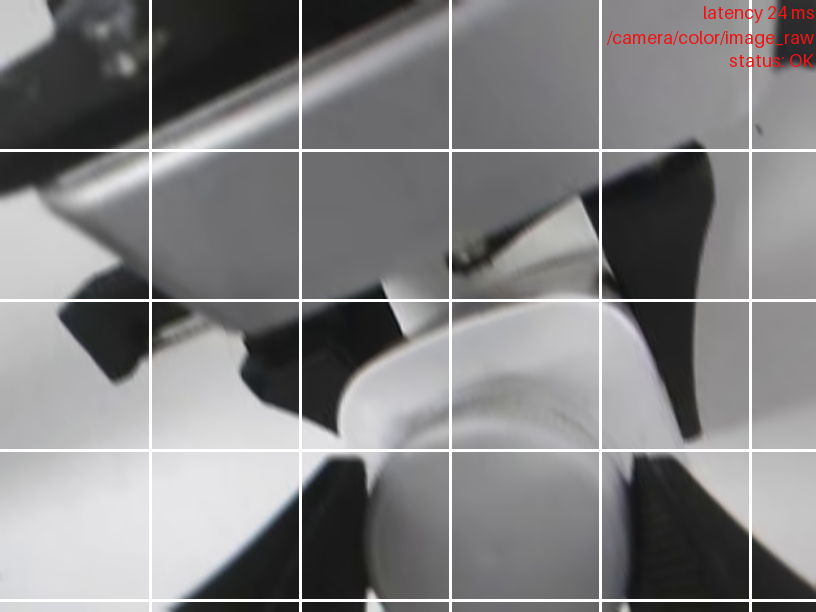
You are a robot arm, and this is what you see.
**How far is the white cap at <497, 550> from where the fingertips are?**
2.1 cm.

